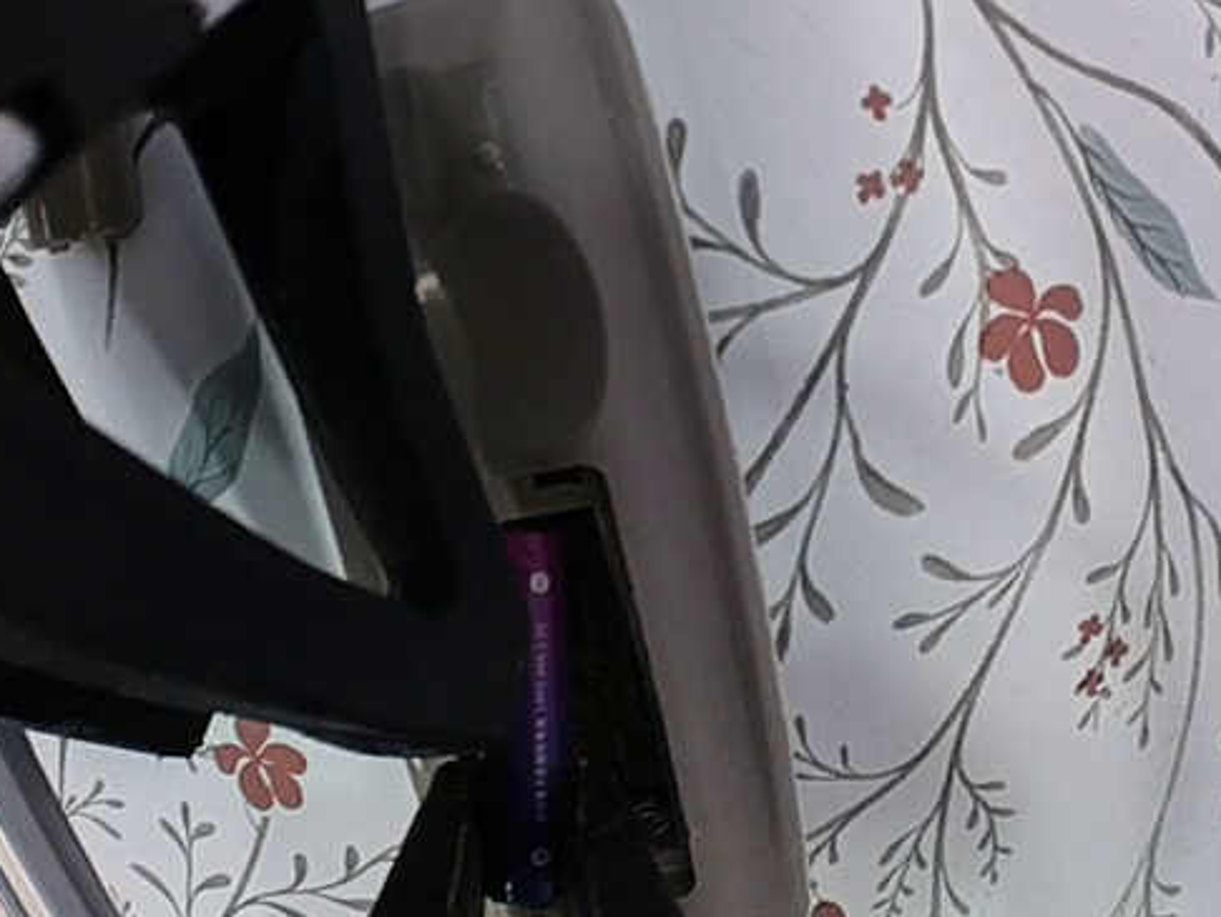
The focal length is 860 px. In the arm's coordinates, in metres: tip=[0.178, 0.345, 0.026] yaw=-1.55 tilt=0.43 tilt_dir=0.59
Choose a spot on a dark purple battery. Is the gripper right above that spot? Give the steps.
Dark purple battery: pixel (533, 767)
Spot straight below the gripper: (523, 792)
Offset right in the picture ≈ 0.003 m
Offset up in the picture ≈ 0.009 m
Picture right, in the arm's axes = (cos(yaw), sin(yaw)) = (cos(-1.55), sin(-1.55)) = (0.021, -1.000)
Picture up, in the arm's axes = (-sin(yaw), cos(yaw)) = (1.000, 0.021)
Move = offset right × picture right + offset up × picture up = 0.003 × (0.021, -1.000) + 0.009 × (1.000, 0.021) = (0.009, -0.003) m
Target = tip + move = (0.178, 0.345) + (0.009, -0.003) = (0.187, 0.342) m
Length of the move = √(0.009² + (-0.003)²) = 0.009 m
Lined up (within 0.02 m)? 0.009 < 0.02, so yes
